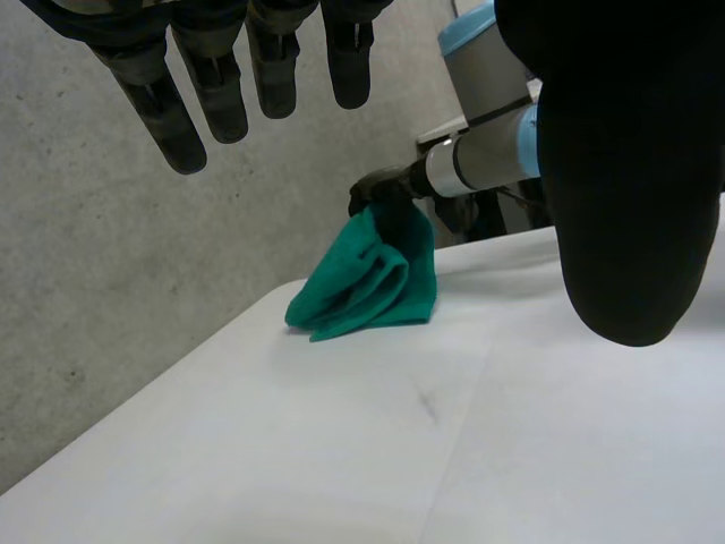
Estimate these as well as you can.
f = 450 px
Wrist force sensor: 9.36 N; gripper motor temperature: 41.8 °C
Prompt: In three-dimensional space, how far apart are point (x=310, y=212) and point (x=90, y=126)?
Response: That's roughly 520 mm.

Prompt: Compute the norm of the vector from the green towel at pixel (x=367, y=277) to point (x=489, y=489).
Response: I'd say 367 mm.

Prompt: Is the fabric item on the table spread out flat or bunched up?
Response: The fabric is bunched up and loosely folded rather than spread flat.

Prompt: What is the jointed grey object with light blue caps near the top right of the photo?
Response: A robot arm

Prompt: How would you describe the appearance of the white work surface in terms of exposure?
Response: The white surface appears brightly lit, with little visible detail.

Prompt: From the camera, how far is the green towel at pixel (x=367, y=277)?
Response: 610 mm or so.

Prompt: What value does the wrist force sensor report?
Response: 9.36 N

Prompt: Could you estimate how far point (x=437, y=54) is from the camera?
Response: 2062 mm.

